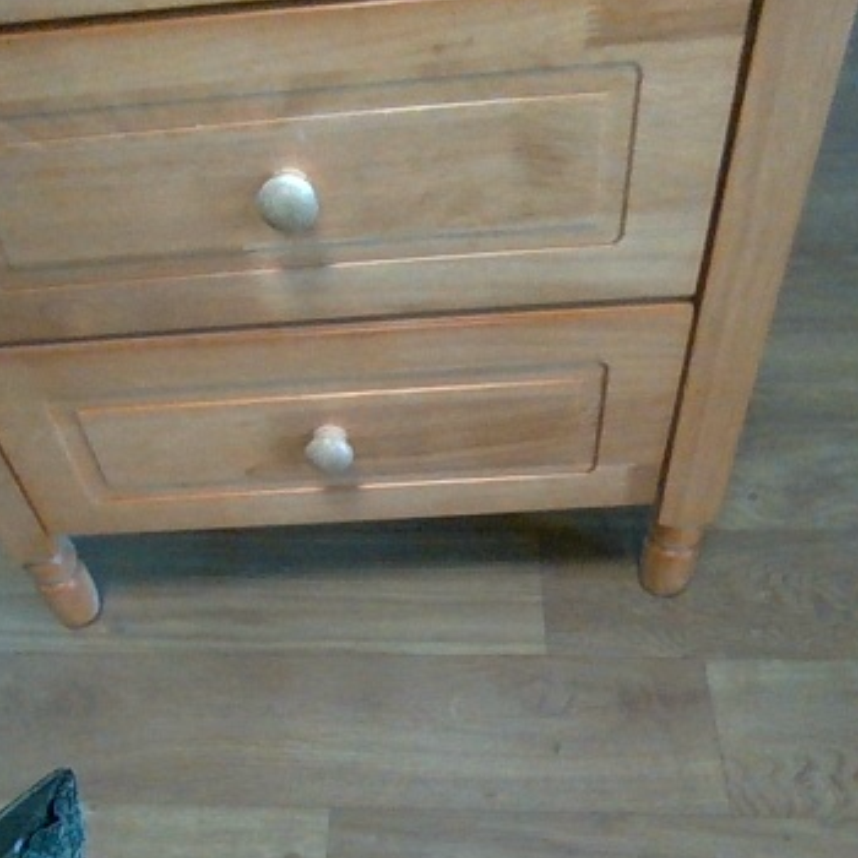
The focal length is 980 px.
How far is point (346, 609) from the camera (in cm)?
68.3
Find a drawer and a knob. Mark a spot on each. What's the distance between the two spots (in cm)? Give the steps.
Drawer: pixel (511, 145), depth: about 40.1 cm
Knob: pixel (288, 202), depth: about 40.2 cm
Difference across the image: about 9.5 cm
Depth difference = 40.2 - 40.1 = 0.1 cm
Total distance = sqrt(difference across the image^2 + depth difference^2) = sqrt(9.5^2 + 0.1^2) = 9.5 cm
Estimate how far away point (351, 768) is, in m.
0.611
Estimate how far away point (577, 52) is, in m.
0.371
